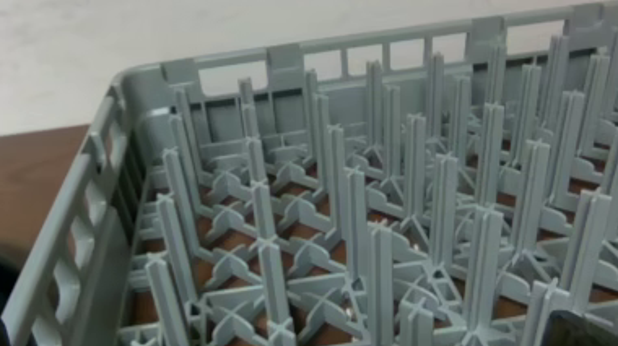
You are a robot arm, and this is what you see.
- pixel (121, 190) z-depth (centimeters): 37.7
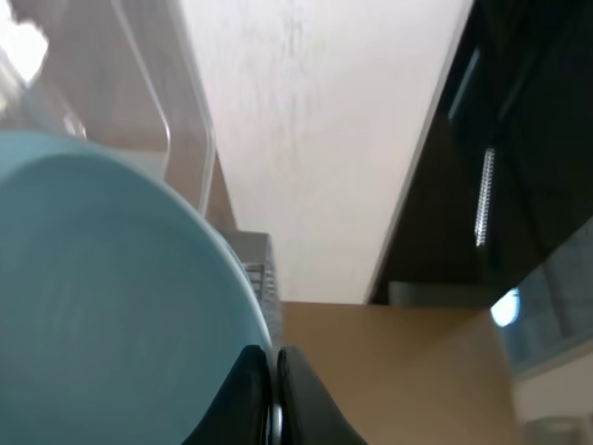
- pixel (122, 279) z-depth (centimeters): 12.3
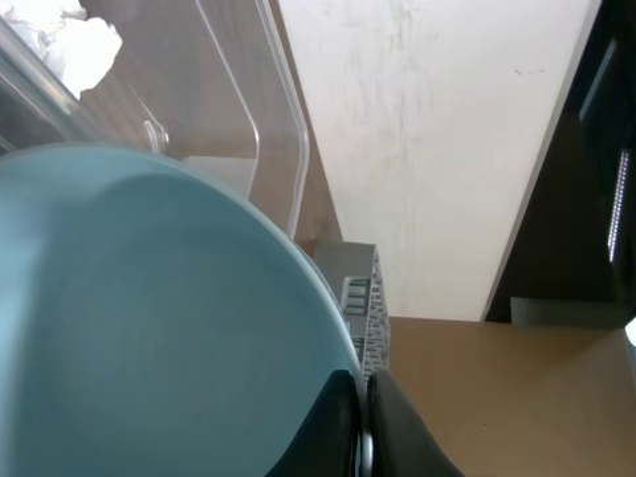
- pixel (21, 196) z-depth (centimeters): 11.8
